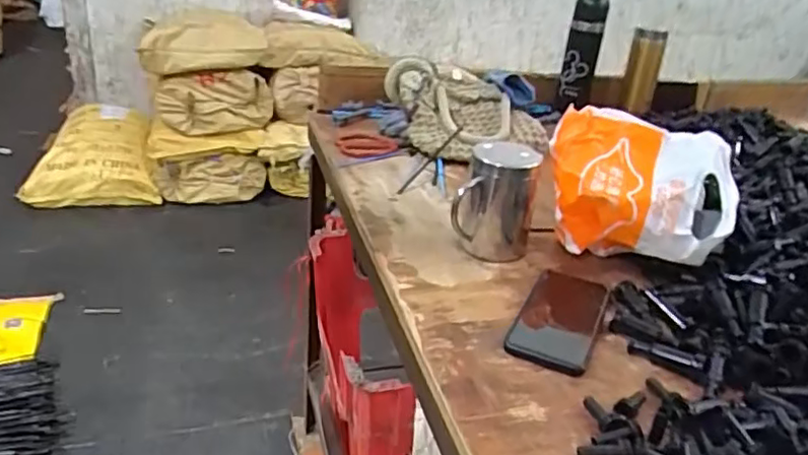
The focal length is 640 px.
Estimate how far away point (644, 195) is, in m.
0.660
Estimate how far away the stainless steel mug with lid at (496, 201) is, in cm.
72.4
